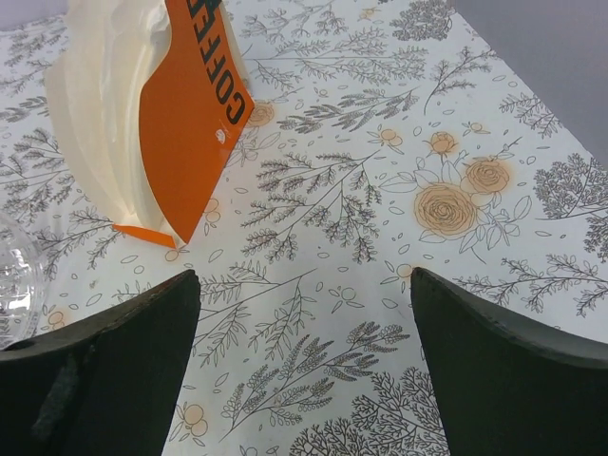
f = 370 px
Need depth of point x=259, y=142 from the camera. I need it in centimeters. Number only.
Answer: 28.0
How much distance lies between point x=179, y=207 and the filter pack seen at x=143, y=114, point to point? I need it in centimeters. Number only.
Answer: 6.1
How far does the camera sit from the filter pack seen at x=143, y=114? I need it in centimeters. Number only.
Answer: 19.2
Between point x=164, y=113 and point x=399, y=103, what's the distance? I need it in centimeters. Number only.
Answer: 17.5
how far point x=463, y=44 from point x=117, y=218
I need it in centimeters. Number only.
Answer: 30.7
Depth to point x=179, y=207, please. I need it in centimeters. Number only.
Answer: 23.2
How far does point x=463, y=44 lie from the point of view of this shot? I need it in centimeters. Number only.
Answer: 31.4
